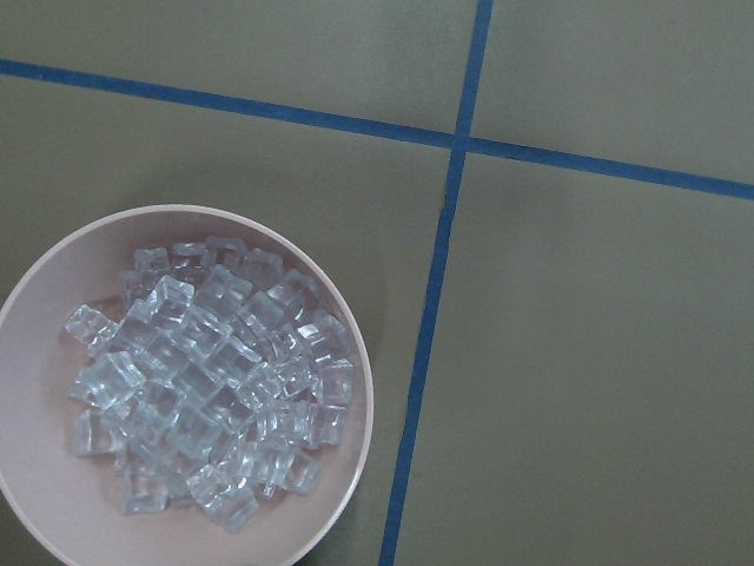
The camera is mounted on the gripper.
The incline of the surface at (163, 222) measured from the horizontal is 77 deg.
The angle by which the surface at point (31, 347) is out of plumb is 11 deg.
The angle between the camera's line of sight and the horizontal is 89 deg.
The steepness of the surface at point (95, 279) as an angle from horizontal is 71 deg.
